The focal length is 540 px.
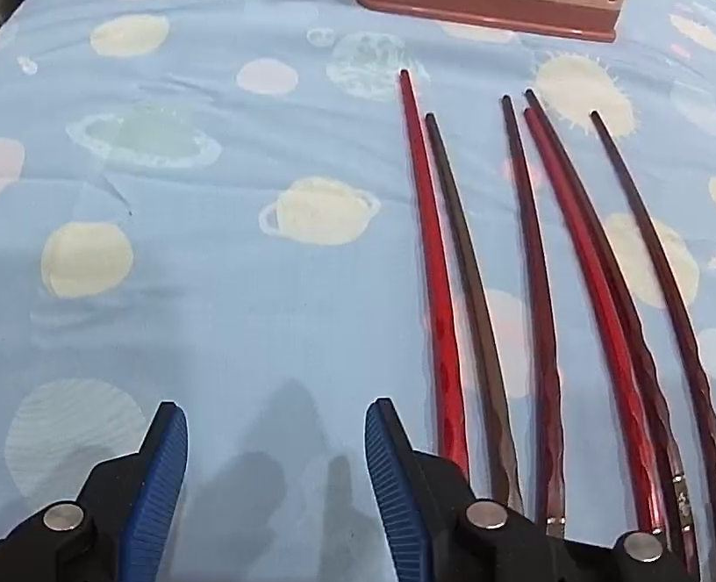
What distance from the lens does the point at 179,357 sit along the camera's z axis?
16.2 cm

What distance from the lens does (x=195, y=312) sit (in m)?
0.171

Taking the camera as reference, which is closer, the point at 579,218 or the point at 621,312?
the point at 621,312

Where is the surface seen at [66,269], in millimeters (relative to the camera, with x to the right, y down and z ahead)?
(-103, -7, 172)

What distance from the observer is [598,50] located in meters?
0.301

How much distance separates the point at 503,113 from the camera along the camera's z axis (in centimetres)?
25.0

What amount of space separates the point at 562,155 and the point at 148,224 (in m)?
0.185

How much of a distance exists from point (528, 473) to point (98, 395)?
0.136 metres

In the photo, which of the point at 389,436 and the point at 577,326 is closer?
the point at 389,436

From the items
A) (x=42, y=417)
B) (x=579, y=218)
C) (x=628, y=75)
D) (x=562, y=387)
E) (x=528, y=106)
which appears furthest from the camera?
(x=628, y=75)

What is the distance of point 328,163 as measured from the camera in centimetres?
21.5

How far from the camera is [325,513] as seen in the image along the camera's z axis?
14.4cm

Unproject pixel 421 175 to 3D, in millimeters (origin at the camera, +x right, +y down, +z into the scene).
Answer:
(27, -47, 217)

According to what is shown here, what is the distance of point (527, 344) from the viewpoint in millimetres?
182

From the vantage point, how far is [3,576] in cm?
5.5

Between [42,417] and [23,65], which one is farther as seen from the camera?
[23,65]

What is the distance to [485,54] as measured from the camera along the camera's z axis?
27.8 cm

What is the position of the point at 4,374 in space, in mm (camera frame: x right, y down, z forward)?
(-114, 29, 148)

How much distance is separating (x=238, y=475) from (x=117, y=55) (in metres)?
0.220

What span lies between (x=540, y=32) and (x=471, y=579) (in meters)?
0.323

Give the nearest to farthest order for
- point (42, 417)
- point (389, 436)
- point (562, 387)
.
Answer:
point (389, 436)
point (42, 417)
point (562, 387)

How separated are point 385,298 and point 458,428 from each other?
0.051 meters

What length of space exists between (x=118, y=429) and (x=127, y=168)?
0.109m
